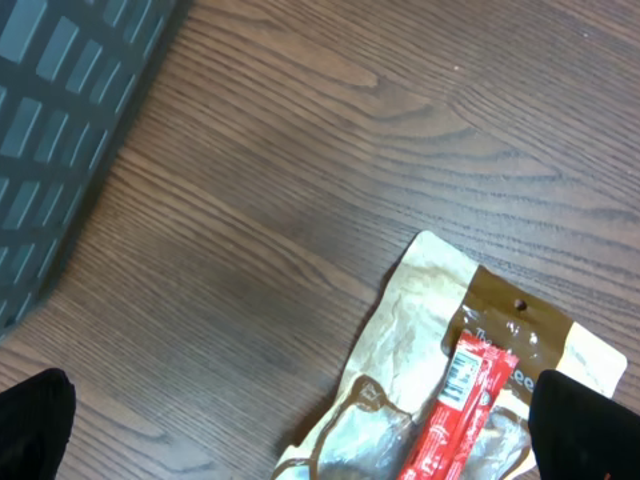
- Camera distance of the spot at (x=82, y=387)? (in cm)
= 29.8
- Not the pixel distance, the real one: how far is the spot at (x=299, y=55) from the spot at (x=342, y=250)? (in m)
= 0.133
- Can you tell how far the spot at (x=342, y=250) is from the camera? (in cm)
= 29.1
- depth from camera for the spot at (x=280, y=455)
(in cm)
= 29.5
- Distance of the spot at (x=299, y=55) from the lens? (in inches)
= 11.4
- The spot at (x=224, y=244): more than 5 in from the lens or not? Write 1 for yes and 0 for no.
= 1
